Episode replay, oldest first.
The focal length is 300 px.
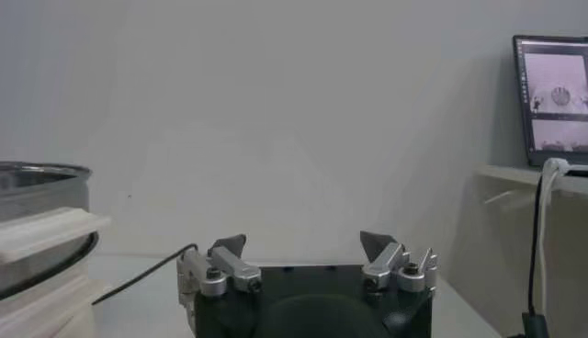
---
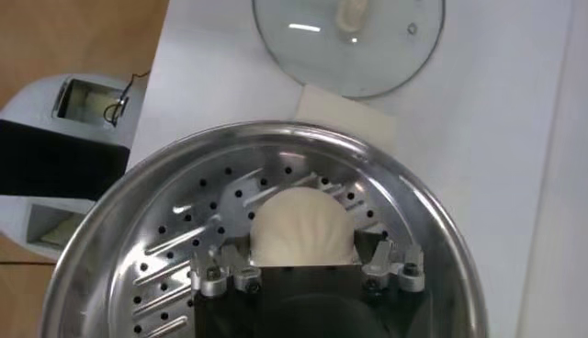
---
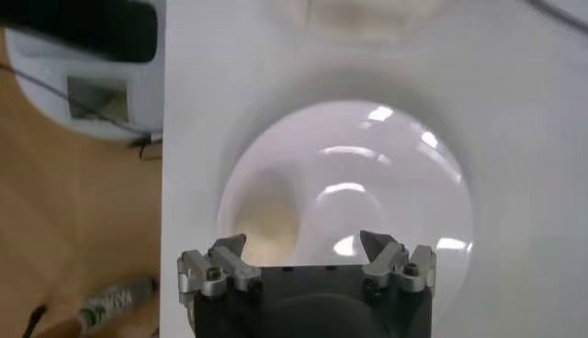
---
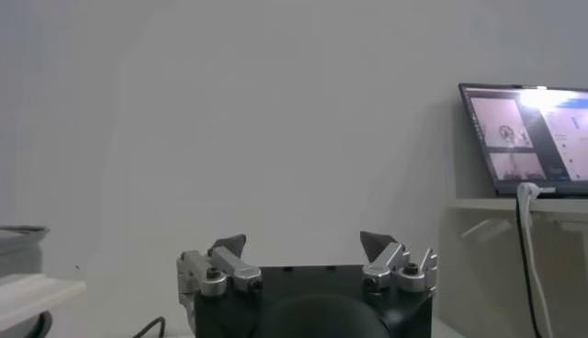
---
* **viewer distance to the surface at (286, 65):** 0.59 metres
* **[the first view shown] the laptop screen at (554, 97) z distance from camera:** 0.53 metres
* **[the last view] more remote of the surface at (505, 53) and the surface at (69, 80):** the surface at (505, 53)
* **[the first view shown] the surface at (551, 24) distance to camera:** 0.56 metres
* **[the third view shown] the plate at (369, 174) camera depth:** 0.39 metres
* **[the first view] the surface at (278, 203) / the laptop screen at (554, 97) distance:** 0.54 metres
